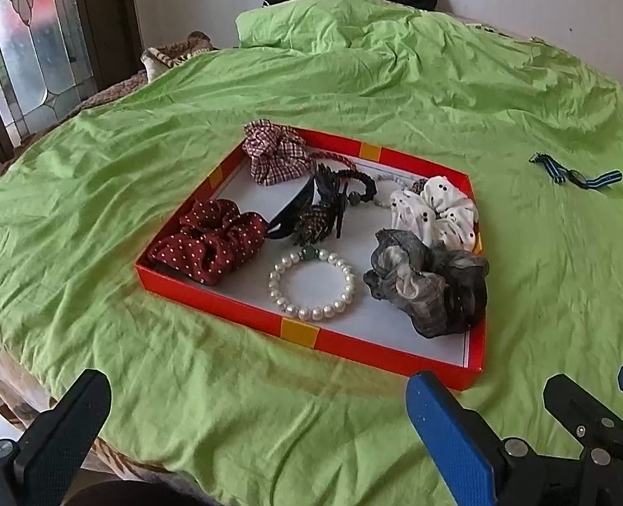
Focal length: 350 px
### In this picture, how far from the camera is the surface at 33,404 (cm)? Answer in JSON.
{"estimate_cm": 22.8}

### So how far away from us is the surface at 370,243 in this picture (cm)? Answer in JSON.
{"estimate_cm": 31.5}

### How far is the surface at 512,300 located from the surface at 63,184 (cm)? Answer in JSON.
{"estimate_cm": 49.5}

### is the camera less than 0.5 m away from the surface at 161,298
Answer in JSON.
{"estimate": true}

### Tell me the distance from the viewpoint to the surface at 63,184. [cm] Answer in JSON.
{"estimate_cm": 32.9}

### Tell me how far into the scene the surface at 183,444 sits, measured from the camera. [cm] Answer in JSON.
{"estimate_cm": 17.8}

